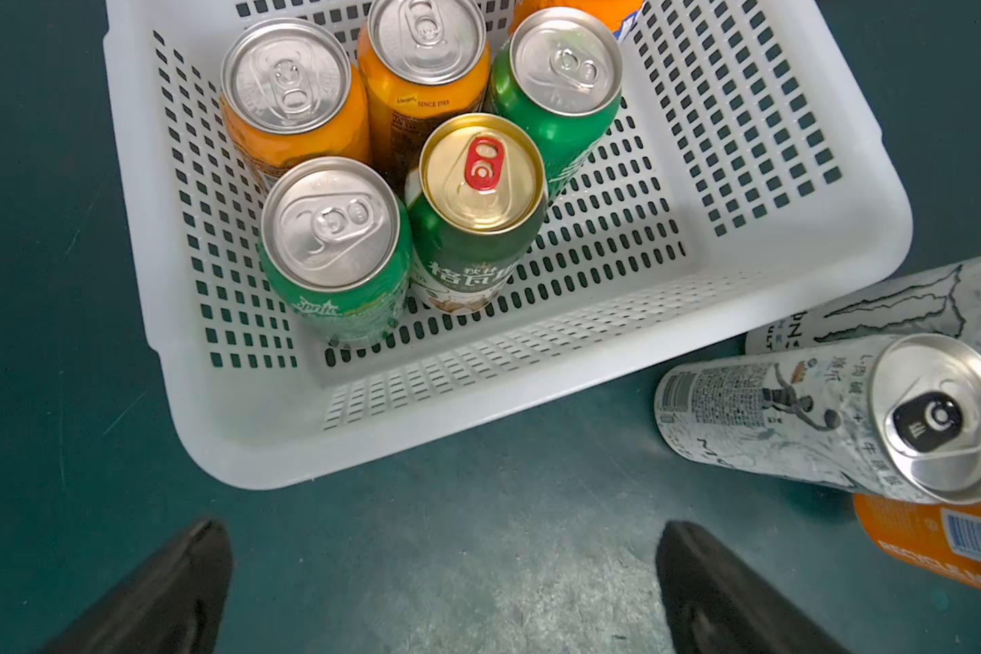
Taking x as the pixel column, increasing rightward, which object would argmin over x return: the silver-white can near (889,416) or the dark green-and-white can near (335,226)? -> the dark green-and-white can
In a 1x2 grid whose cells are indexed by decreasing x, which cell contains the silver-white can near (889,416), column 0 or column 1? -> column 0
Measuring x from the photo's centre, increasing to the right, is the white perforated plastic basket near (735,209)'s horizontal error positive or negative? -> positive
Moving the dark green-and-white can near (335,226) the greatest distance sideways to touch a side border, which border, right or left, would it touch? -> right
